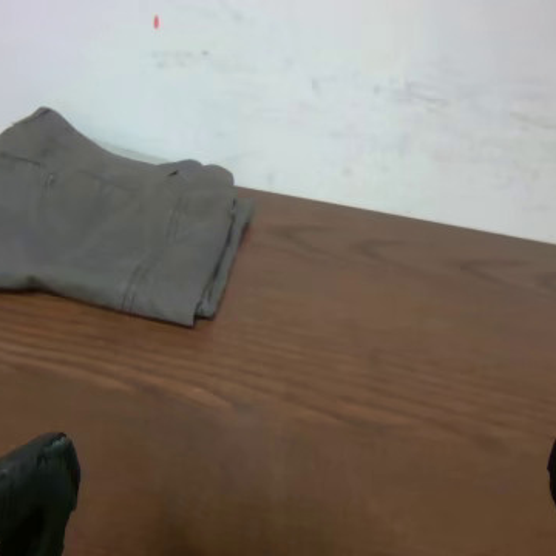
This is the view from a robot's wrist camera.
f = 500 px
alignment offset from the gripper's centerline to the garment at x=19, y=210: 25 centimeters left, then 6 centimeters down.
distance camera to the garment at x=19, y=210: 42 centimeters.
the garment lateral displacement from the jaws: 25 centimeters left.
